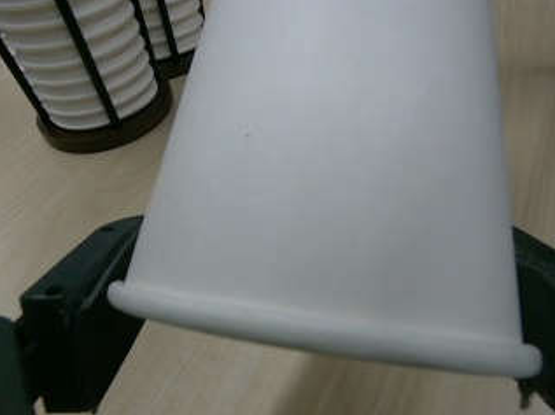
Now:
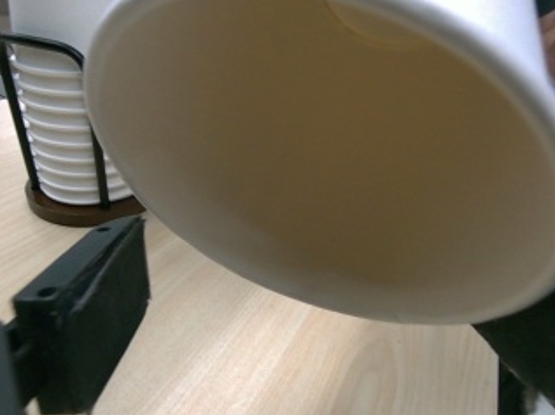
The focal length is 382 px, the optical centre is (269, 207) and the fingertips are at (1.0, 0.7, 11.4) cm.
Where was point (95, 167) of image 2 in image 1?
[93, 85]
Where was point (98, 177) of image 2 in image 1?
[101, 96]
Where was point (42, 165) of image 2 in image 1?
[44, 94]
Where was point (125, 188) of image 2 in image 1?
[133, 101]
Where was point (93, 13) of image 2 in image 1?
out of view
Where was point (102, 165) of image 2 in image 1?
[100, 82]
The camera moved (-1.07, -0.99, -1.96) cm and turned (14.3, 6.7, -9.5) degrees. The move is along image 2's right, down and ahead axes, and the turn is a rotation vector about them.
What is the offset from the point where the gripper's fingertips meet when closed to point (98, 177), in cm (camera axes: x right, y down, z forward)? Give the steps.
In image 1: (101, 96)
Lens distortion: small
With the camera's turn undone = (101, 96) rotated by (-14.3, -6.7, 9.5) degrees = (68, 161)
Disparity in x = 68 - 98 = -30 px
Pixels from centre = 68 - 269 = -201 px
Depth = (focal length * move right - pixels from centre * move ahead) / disparity = (382 * (-1.07) - (-201) * (-1.96)) / (-30) = (-408.74 - 393.96) / (-30) = -802.7 / (-30) = 26.8 cm
Right of the camera = (x - centre x) * depth / focal length = (98 - 269) * 26.8 / 382 = -12.0 cm
Down from the camera = (y - centre y) * depth / focal length = (177 - 207) * 26.8 / 382 = -2.1 cm
Offset = (right, down, depth) - fingertips = (-12.0, -2.1, 26.8) - (1.0, 0.7, 11.4) = (-13.0, -2.8, 15.4) cm
Between the fingers? no
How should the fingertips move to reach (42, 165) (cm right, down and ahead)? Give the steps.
In image 1: (44, 94)
Lens distortion: small
With the camera's turn undone = (44, 94) rotated by (-14.3, -6.7, 9.5) degrees = (9, 148)
Disparity in x = 9 - 42 = -33 px
Pixels from centre = 9 - 269 = -260 px
Depth = (focal length * move right - pixels from centre * move ahead) / disparity = (382 * (-1.07) - (-260) * (-1.96)) / (-33) = (-408.74 - 509.6) / (-33) = -918.34 / (-33) = 27.8 cm
Right of the camera ≈ -16.7 cm
Down from the camera ≈ -3.1 cm
Offset = (right, down, depth) - fingertips = (-16.7, -3.1, 27.8) - (1.0, 0.7, 11.4) = (-17.7, -3.8, 16.4) cm
Between the fingers? no
